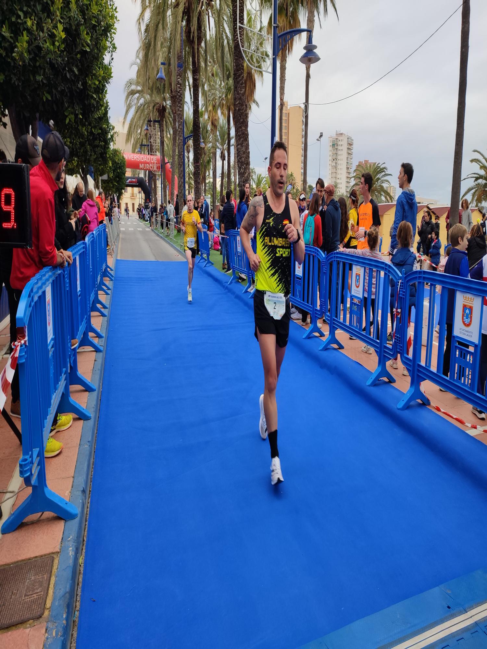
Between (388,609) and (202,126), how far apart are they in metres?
52.6

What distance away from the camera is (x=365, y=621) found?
2.27m

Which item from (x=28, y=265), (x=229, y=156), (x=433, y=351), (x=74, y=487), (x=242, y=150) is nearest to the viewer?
(x=74, y=487)

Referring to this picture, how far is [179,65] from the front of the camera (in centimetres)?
2561

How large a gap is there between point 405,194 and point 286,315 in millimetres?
4014

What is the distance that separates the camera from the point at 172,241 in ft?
81.6

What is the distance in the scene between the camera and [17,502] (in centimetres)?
305

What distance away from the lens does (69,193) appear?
23.6 ft

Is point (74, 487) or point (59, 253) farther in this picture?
point (59, 253)

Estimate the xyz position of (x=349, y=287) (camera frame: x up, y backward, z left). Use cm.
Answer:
(49, -612, -143)

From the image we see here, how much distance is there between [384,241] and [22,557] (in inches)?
1375

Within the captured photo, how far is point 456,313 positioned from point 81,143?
788cm

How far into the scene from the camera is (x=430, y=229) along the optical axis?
46.8 feet

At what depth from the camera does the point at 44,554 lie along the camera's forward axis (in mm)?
2605

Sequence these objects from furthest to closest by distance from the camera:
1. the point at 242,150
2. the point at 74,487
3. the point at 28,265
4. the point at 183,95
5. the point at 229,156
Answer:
the point at 229,156 > the point at 183,95 > the point at 242,150 > the point at 28,265 > the point at 74,487

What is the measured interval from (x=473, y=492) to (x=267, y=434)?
1635 millimetres

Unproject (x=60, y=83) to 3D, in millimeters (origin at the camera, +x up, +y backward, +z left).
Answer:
(3517, -6621, 2677)

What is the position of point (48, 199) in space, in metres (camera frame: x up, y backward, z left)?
(1.00, -3.63, 1.56)

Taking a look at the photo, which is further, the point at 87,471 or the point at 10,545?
the point at 87,471

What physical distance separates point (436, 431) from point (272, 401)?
1.74 meters

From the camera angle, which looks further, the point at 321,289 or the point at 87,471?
the point at 321,289

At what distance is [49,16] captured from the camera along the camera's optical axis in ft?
19.6

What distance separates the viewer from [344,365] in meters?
5.87
